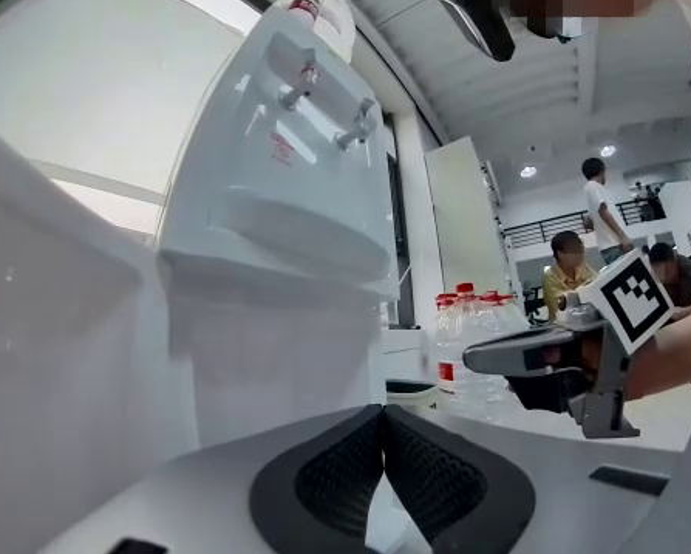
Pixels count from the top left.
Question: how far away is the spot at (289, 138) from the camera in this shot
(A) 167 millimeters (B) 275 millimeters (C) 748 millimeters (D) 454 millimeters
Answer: (B) 275 millimeters

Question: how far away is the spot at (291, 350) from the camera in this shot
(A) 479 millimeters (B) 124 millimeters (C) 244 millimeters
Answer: (C) 244 millimeters

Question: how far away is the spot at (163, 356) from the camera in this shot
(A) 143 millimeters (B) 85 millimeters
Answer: (A) 143 millimeters

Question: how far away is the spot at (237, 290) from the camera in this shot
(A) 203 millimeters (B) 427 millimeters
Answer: (A) 203 millimeters

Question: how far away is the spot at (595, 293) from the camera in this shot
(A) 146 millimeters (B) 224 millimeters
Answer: (A) 146 millimeters

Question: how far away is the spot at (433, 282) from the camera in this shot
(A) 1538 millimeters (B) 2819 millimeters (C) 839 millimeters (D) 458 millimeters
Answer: (A) 1538 millimeters

